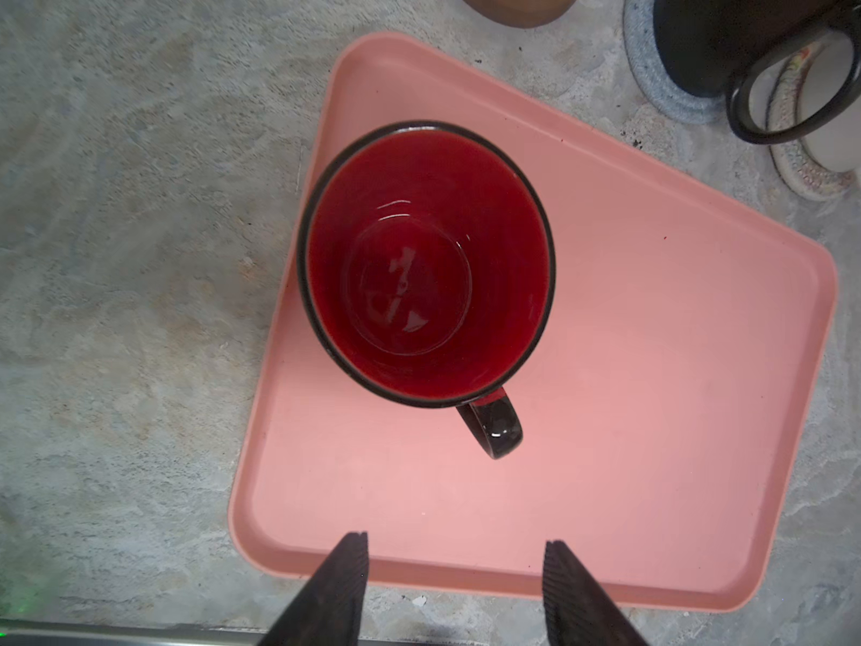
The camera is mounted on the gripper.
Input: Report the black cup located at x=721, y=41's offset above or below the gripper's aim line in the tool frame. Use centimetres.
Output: The up/down move of the end effector in its own frame that lines it up with the black cup located at x=721, y=41 is 13.9 centimetres up.
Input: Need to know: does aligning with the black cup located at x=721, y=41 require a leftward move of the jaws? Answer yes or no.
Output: No.
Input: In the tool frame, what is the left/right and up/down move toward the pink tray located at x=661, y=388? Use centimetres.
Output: Move the gripper 15.0 centimetres right and 5.5 centimetres down.
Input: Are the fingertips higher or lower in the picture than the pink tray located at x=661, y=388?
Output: The fingertips are lower in the picture.
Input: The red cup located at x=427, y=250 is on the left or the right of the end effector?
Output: Easy: left.
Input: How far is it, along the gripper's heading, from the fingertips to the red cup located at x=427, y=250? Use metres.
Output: 0.138 metres along the approach axis.
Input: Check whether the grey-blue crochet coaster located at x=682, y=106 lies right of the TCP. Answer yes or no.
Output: Yes.
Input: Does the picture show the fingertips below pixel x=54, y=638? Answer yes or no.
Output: No.
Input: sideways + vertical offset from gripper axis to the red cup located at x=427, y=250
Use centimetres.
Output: The alignment correction needed for the red cup located at x=427, y=250 in gripper coordinates is 1.3 centimetres left and 4.1 centimetres up.
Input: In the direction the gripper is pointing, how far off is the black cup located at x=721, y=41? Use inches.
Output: Estimated 7.7 inches.
